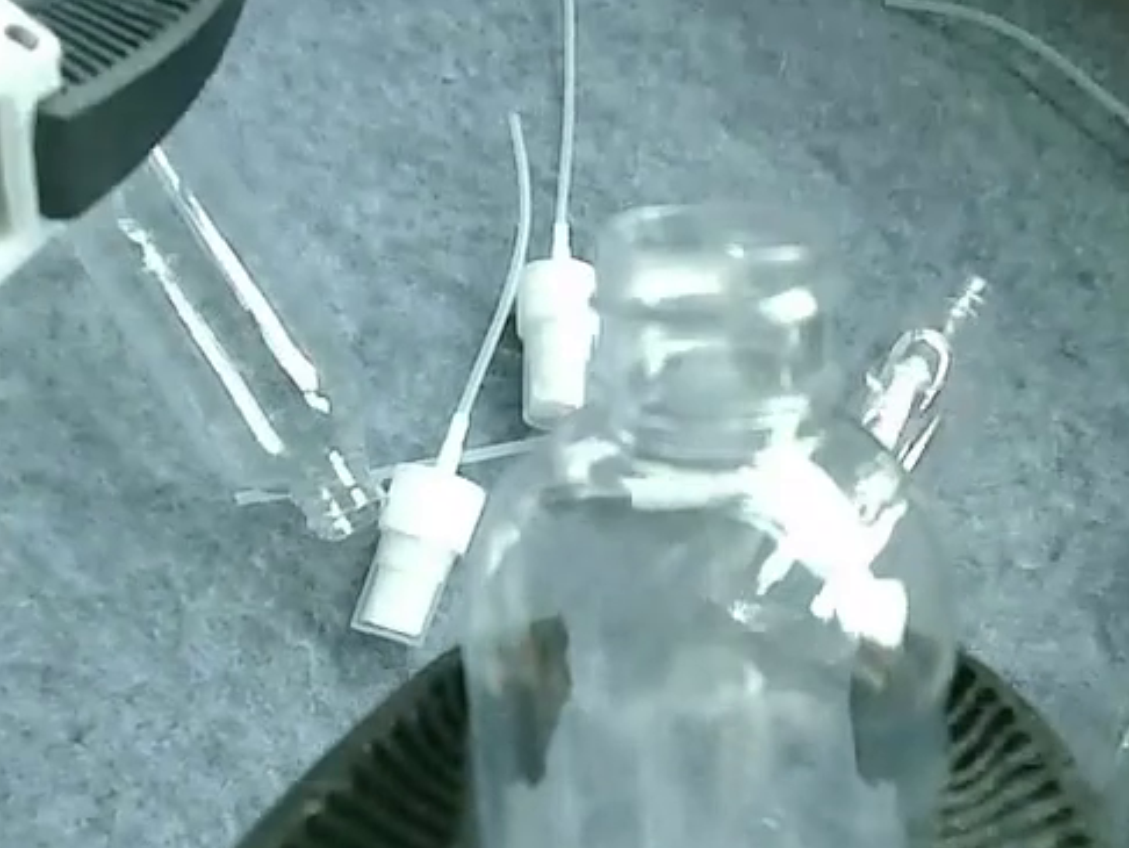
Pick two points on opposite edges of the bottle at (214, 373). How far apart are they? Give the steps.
Real size ≈ 3.6 cm
Edge pixels: (171, 407), (287, 318)
Size in the image = √((287 - 171)² + (407 - 318)²) = 146 px
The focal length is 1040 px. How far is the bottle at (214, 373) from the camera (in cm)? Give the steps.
Distance = focal length · real size / size in the image = 1040 · 3.6 / 146 = 25.6 cm
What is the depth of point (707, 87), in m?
0.327
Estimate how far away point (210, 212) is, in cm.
28.5
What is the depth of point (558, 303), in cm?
27.1
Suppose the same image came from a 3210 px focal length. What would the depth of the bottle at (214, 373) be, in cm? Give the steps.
Distance = focal length · real size / size in the image = 3210 · 3.6 / 146 = 79.2 cm
